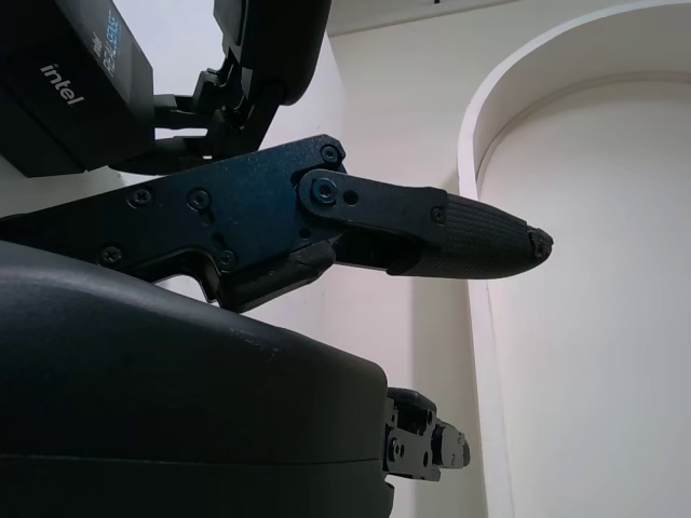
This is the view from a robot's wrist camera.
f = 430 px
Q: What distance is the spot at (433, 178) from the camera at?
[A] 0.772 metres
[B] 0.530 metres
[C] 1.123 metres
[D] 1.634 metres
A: C
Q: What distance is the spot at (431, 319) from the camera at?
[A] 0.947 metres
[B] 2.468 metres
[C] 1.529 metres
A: A
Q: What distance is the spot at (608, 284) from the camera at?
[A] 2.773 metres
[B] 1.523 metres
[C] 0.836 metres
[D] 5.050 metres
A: C
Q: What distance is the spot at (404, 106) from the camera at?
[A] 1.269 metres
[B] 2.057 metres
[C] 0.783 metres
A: A
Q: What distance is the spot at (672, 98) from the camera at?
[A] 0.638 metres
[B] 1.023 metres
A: B
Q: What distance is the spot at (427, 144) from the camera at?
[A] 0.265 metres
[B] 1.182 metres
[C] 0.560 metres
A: B
